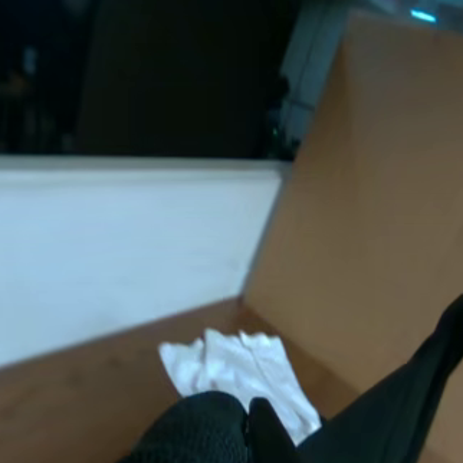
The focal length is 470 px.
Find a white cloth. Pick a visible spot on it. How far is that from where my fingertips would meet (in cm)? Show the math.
Where the fingertips would meet: pixel (221, 420), depth ≈ 9.5 cm
White cloth: pixel (237, 364), depth ≈ 99.9 cm
Forward = object depth − fingertip depth = 99.9 − 9.5 = 90.4 cm
Right of the fingertips ≈ 2.6 cm
Down from the fingertips ≈ 19.9 cm
Straight-line distance = √(forward² + right² + down²) = √(90.4² + 2.6² + 19.9²) = 92.6 cm
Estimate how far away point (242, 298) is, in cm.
131.5
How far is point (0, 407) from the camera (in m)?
0.764
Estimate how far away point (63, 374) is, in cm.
87.0
